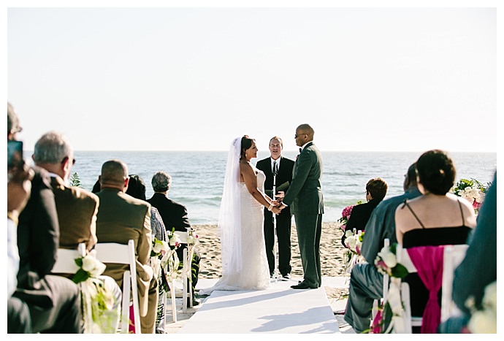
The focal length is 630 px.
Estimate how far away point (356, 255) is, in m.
5.674
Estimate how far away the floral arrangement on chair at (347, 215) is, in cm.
648.8
